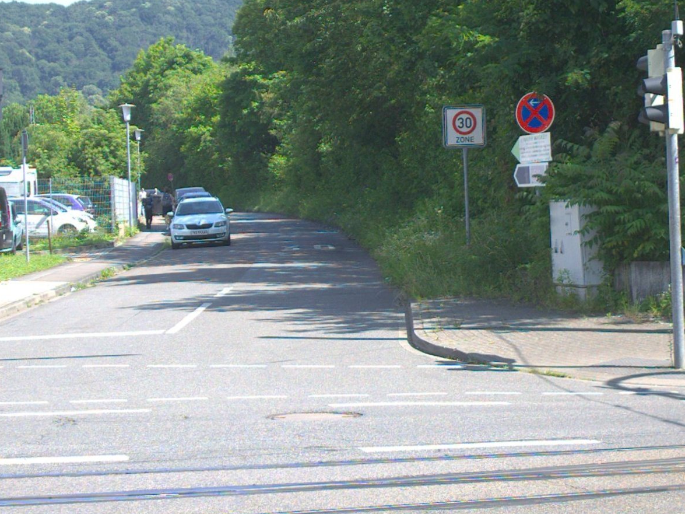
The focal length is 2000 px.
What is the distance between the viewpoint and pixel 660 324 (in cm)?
2293

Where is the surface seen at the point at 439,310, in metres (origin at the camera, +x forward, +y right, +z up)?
(26.30, 1.28, -0.70)

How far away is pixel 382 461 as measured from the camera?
38.7 feet

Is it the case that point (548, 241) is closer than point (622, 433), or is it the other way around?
point (622, 433)

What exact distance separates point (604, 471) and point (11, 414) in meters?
6.66

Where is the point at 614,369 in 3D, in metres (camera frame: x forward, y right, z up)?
(19.87, 2.70, -1.10)

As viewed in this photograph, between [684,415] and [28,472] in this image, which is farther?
[684,415]

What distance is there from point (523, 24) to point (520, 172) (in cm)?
322

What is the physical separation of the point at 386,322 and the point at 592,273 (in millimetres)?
2785

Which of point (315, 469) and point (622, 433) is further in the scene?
point (622, 433)

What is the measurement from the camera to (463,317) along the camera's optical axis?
81.2 ft

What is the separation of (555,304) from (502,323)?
2619 millimetres

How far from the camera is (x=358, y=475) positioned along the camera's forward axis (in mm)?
10995

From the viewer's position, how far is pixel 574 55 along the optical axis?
1111 inches

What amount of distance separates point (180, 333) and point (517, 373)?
6.60 m

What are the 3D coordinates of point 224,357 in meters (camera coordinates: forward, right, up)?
(21.59, -1.28, -1.09)

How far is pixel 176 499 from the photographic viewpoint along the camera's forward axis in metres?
10.3

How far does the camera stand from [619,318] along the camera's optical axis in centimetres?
2366

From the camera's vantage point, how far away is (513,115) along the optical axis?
112 ft

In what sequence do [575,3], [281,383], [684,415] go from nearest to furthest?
[684,415]
[281,383]
[575,3]

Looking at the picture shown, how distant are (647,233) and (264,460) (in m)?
12.6

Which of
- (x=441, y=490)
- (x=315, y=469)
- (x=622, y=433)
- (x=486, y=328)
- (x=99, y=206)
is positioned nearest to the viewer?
(x=441, y=490)

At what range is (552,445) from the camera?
41.9 ft
